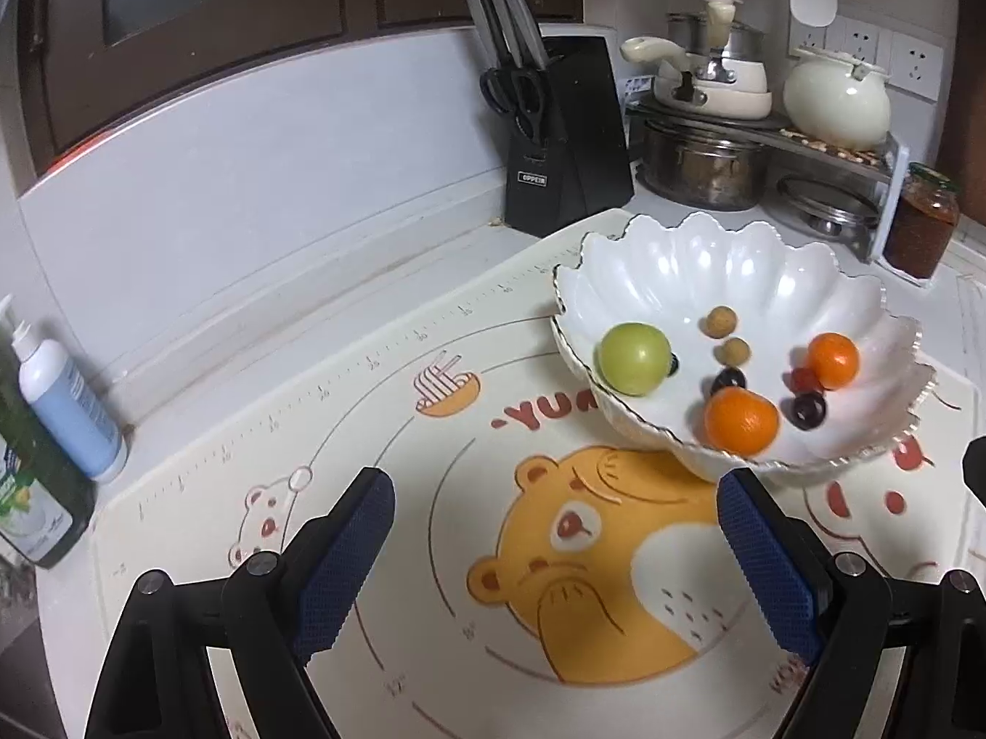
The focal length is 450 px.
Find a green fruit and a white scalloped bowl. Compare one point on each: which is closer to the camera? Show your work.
Green fruit: at (634, 359), depth ≈ 28.0 cm
White scalloped bowl: at (714, 265), depth ≈ 39.3 cm
Comparison: 28.0 < 39.3
Answer: green fruit
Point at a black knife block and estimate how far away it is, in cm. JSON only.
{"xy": [568, 134], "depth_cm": 43.4}
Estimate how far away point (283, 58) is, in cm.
32.3
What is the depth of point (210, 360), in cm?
33.9
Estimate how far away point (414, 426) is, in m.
0.300
